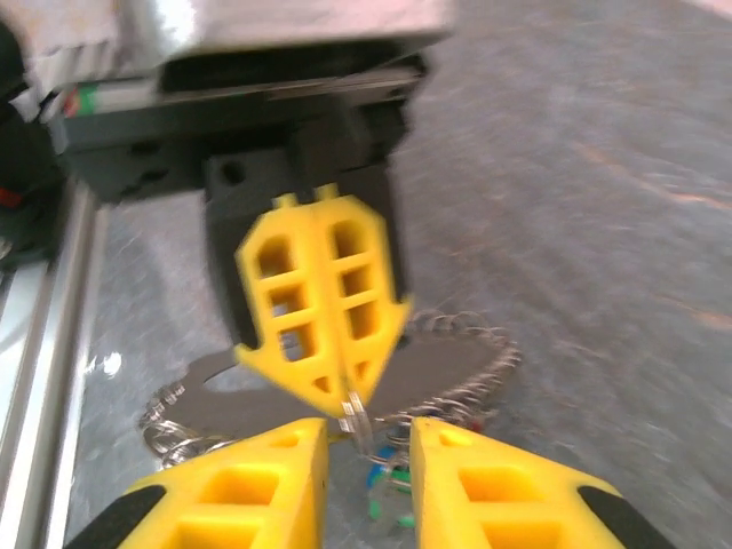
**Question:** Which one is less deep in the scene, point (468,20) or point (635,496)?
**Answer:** point (635,496)

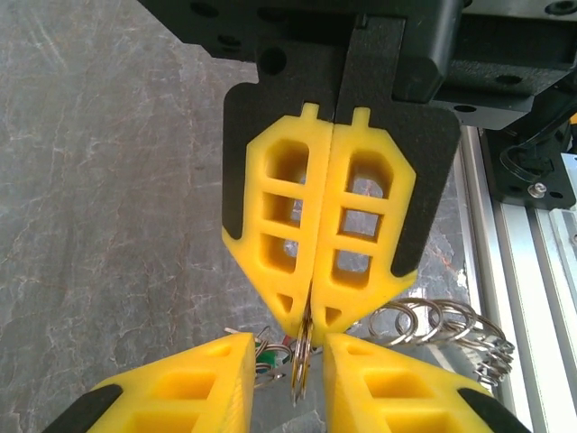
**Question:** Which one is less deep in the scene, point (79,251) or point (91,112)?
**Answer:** point (79,251)

